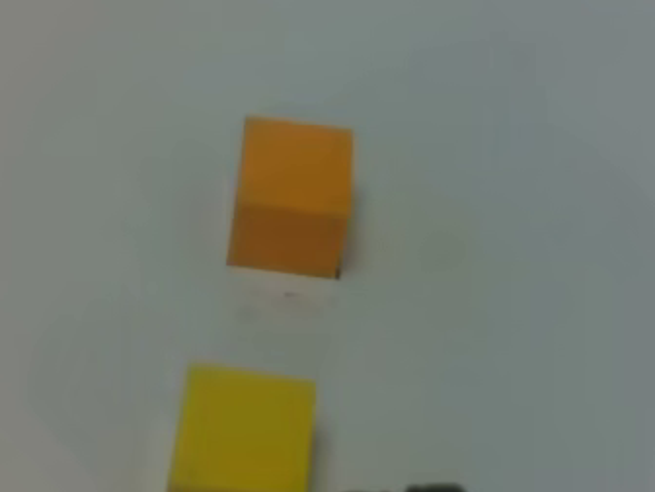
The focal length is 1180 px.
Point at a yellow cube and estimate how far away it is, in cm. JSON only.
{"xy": [240, 453], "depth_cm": 35.7}
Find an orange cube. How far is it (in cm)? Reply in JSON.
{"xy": [295, 196], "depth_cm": 41.7}
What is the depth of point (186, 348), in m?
0.418
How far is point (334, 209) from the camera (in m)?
0.418
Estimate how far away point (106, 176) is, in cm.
45.8
